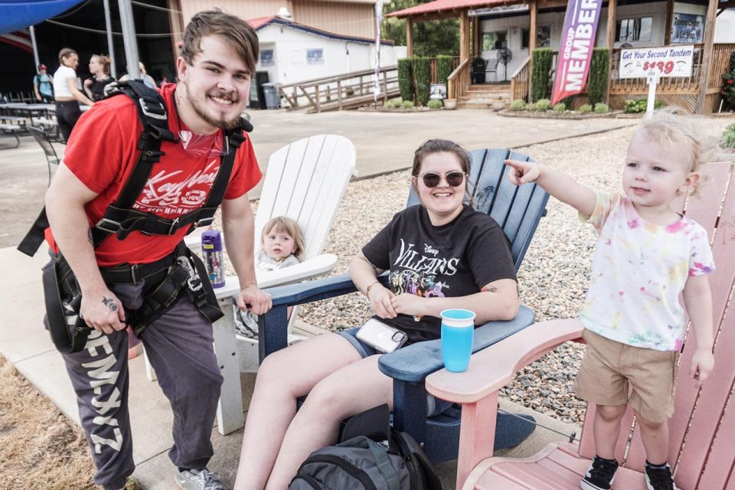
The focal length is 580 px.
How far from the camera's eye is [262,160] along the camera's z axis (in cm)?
922

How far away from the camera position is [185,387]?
1944 mm

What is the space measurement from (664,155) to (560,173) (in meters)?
0.27

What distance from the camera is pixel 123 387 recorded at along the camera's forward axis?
6.50 feet

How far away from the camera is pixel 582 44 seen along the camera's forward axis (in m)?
14.4

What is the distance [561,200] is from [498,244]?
37cm

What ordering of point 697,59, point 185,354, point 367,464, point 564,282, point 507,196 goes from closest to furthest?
1. point 367,464
2. point 185,354
3. point 507,196
4. point 564,282
5. point 697,59

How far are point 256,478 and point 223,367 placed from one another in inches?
25.3

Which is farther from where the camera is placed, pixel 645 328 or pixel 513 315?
pixel 513 315

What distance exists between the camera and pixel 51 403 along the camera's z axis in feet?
9.25

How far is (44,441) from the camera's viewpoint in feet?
8.22

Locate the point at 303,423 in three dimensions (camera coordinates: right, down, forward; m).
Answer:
(-0.20, 0.57, 1.86)

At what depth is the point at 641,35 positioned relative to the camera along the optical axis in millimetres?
17766

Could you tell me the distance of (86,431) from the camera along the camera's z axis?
1.96 m

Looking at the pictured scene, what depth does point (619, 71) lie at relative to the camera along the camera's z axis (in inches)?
587

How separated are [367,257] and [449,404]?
69cm

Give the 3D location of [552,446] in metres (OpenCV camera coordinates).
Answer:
(0.62, 0.67, 1.95)

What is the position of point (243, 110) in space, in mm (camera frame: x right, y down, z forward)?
(-376, -406, 1764)

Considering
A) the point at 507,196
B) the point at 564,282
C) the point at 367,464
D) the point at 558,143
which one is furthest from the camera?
the point at 558,143

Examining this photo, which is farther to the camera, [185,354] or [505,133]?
[505,133]

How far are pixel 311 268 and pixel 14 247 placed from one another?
3.90 meters

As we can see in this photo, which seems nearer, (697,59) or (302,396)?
(302,396)

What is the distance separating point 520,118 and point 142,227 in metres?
14.3
